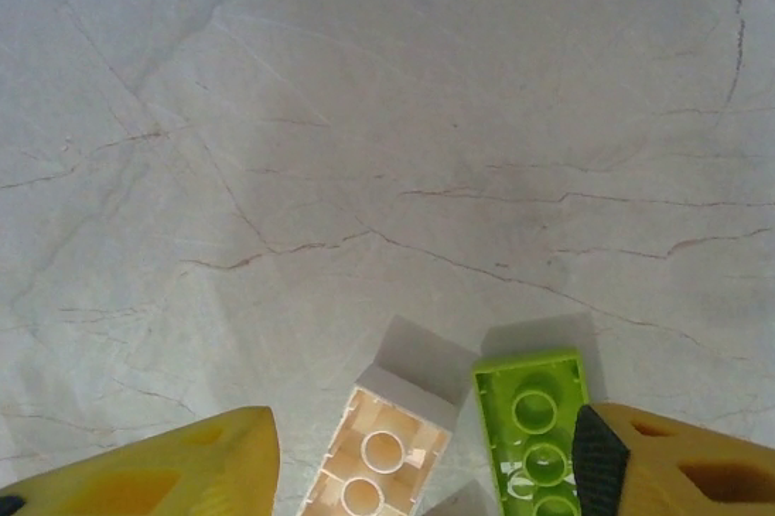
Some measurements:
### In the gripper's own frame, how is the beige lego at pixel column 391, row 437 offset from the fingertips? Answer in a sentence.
Measured from the fingertips in the gripper frame, the beige lego at pixel column 391, row 437 lies 0.9 centimetres to the left, 5.3 centimetres down and 4.9 centimetres forward.

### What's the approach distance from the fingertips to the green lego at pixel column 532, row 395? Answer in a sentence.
Moving straight along its axis, the tool tip reaches the level of the green lego at pixel column 532, row 395 after 5.8 centimetres.

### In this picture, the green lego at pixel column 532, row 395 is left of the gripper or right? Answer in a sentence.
With respect to the fingers, the green lego at pixel column 532, row 395 is located on the right.

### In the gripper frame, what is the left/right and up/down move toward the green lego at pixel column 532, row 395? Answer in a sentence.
The in-plane displacement from the gripper axis to the green lego at pixel column 532, row 395 amounts to 3.2 centimetres to the right and 4.5 centimetres down.

